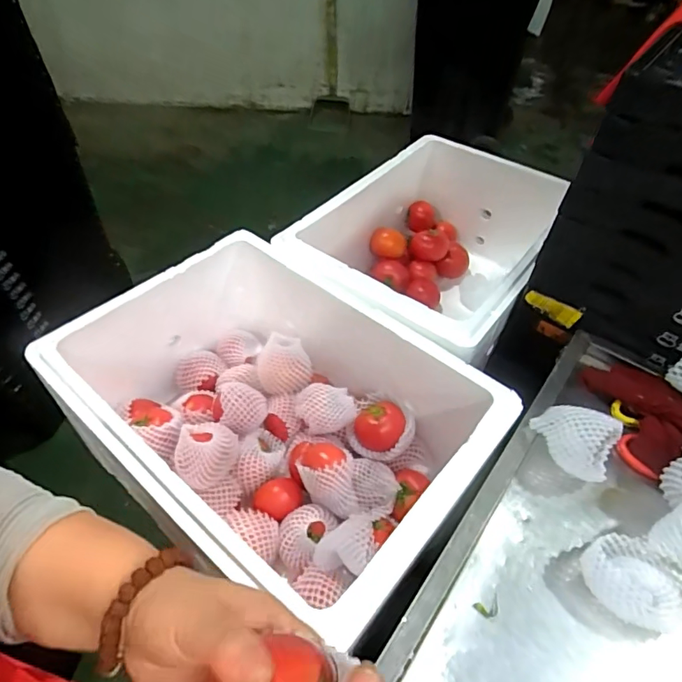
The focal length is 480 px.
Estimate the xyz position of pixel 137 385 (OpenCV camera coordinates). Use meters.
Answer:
(-0.308, 0.067, 0.735)

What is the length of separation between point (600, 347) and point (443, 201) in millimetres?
518

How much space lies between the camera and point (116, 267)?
1550mm

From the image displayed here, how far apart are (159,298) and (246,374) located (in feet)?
0.617

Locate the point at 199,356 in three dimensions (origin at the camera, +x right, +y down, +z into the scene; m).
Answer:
(-0.234, 0.026, 0.796)

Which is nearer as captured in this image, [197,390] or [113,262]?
[197,390]

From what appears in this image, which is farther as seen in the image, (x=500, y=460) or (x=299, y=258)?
(x=299, y=258)

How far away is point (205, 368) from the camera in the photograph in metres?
0.787

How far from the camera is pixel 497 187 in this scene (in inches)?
38.54

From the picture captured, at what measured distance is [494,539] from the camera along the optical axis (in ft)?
1.569

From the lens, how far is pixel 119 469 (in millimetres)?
499

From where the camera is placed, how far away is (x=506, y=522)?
493 mm

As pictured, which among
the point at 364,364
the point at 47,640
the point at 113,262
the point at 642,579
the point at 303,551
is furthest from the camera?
the point at 113,262

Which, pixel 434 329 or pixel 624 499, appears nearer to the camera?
pixel 624 499

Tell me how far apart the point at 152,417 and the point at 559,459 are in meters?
0.527

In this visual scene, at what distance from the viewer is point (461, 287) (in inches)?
40.02

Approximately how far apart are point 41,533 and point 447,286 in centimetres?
88.4

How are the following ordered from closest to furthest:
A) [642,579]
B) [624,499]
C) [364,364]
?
1. [642,579]
2. [624,499]
3. [364,364]

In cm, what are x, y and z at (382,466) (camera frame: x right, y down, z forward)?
(5.8, 17.7, 68.1)

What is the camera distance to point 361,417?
2.270ft

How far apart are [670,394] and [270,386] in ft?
1.724

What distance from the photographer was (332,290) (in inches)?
26.84

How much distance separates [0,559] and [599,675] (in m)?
0.472
